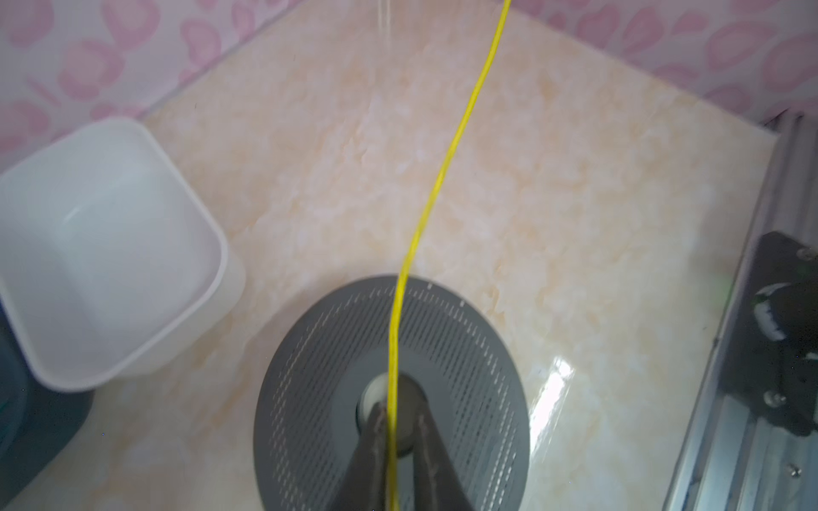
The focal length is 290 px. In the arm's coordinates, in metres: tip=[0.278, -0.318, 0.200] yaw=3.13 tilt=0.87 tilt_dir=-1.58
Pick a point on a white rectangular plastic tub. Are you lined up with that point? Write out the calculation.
White rectangular plastic tub: pixel (123, 270)
Spot straight below the gripper: (395, 397)
Offset right in the image ≈ -0.297 m
Offset up in the image ≈ 0.119 m
Image right, in the arm's axes = (cos(yaw), sin(yaw)) = (cos(3.13), sin(3.13)) = (-1.000, 0.012)
Image up, in the arm's axes = (-sin(yaw), cos(yaw)) = (-0.012, -1.000)
Move = offset right × image right + offset up × image up = -0.297 × (-1.000, 0.012) + 0.119 × (-0.012, -1.000) = (0.296, -0.123) m
New position = tip + move = (0.278, -0.318) + (0.296, -0.123) = (0.574, -0.441) m
Length of the move = √(0.296² + (-0.123)²) = 0.321 m
Lined up (within 0.02 m)? 0.321 ≥ 0.02, so no
